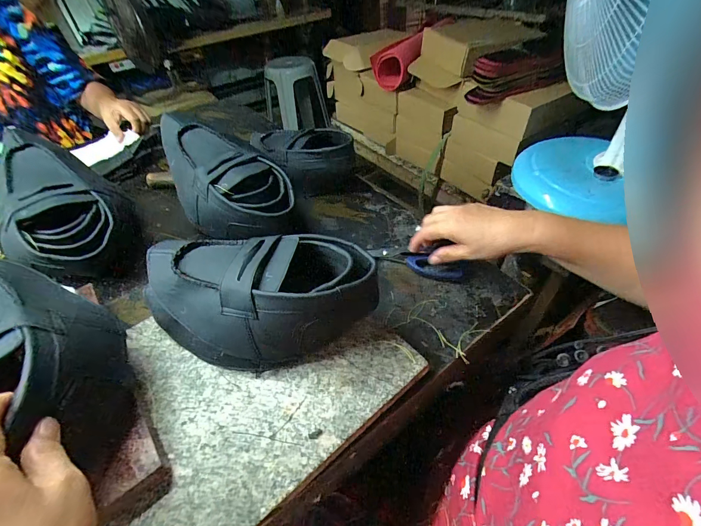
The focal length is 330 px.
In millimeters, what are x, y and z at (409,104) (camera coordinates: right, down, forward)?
(177, -476, 995)

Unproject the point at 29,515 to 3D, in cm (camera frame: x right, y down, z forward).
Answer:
(-16.5, 12.9, 17.0)

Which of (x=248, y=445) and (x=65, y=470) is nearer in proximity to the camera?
(x=65, y=470)

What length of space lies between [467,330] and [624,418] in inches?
7.13

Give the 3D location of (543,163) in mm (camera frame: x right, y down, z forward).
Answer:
(406, -209, 695)

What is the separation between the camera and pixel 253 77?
241.9 centimetres

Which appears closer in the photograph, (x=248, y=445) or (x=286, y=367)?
(x=248, y=445)

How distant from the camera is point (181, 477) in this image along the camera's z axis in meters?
0.286

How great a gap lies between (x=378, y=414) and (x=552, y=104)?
0.774 metres

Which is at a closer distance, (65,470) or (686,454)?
(686,454)

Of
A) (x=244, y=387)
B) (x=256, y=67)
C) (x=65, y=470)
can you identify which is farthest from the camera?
(x=256, y=67)

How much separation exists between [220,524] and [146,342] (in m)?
0.218

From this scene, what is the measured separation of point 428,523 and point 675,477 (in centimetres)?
27.2

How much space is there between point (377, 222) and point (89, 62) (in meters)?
2.110

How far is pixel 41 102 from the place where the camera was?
0.869 metres

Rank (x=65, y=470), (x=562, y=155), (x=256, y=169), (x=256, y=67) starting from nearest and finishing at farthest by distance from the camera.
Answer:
1. (x=65, y=470)
2. (x=256, y=169)
3. (x=562, y=155)
4. (x=256, y=67)

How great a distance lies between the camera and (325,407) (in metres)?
0.318

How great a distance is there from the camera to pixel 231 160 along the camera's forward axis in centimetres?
50.6

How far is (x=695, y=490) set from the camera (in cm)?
14.2

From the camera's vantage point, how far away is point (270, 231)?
0.504 m

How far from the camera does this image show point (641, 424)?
197 millimetres

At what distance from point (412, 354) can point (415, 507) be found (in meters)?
0.182

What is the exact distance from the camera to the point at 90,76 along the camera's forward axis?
89.9 cm
